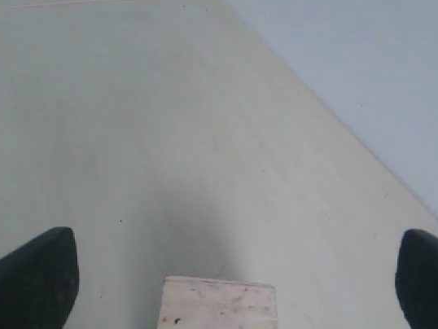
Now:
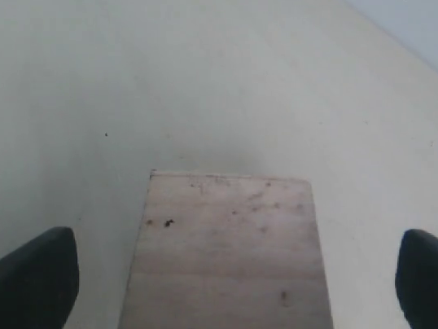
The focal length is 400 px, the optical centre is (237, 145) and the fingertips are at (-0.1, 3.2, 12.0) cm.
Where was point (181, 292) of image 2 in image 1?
out of view
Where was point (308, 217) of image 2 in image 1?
[272, 318]
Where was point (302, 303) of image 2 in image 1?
out of view
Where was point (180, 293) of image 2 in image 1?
out of view
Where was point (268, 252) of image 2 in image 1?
out of view
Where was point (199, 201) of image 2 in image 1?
[198, 303]
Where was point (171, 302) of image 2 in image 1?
out of view
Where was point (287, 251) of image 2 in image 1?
out of view
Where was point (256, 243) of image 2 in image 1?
out of view
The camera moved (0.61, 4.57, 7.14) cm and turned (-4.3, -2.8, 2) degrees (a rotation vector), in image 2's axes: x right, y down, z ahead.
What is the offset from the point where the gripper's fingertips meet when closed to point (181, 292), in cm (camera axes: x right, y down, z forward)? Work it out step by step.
Same point in image 1: out of view, so can't triangulate
Estimated depth ≈ 12.4 cm
Right of the camera = (x - centre x) × depth / focal length = (181 - 237) × 12.4 / 400 = -1.7 cm
Down from the camera = (y - centre y) × depth / focal length = (292 - 145) × 12.4 / 400 = 4.6 cm
From the fingertips = (right, down, depth) - fingertips = (-1.7, 4.6, 12.4) - (-0.1, 3.2, 12.0) = (-1.6, 1.4, 0.4) cm
Would closing now pinch that exact spot? maybe
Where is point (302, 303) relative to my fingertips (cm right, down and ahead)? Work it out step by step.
Same point in image 1: out of view, so can't triangulate
Estimated depth ≈ 12.0 cm
Right of the camera = (x - centre x) × depth / focal length = (302 - 237) × 12.0 / 400 = 1.9 cm
Down from the camera = (y - centre y) × depth / focal length = (303 - 145) × 12.0 / 400 = 4.7 cm
From the fingertips = (right, down, depth) - fingertips = (1.9, 4.7, 12.0) - (-0.1, 3.2, 12.0) = (2.0, 1.5, 0.0) cm
Would closing now pinch that exact spot? maybe
